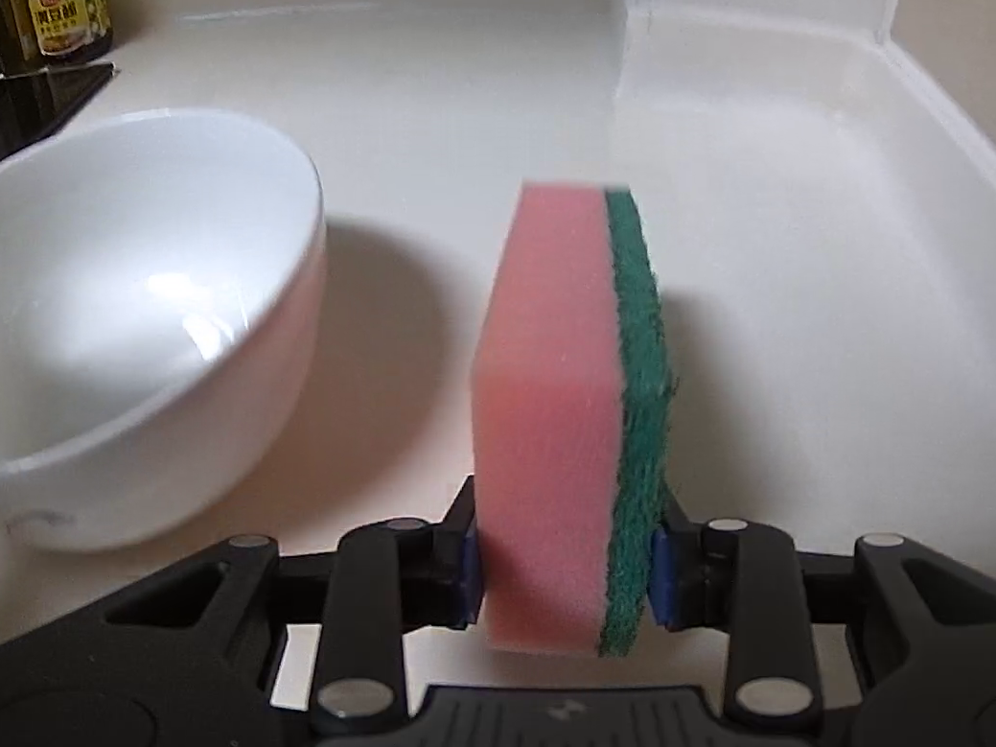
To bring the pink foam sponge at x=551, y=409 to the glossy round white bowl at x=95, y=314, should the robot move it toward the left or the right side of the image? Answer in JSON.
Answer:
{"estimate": "left"}
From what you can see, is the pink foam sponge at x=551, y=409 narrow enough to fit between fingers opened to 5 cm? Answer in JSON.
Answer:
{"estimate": true}
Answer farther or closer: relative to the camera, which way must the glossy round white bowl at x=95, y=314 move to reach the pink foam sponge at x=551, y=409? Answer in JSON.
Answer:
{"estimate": "closer"}
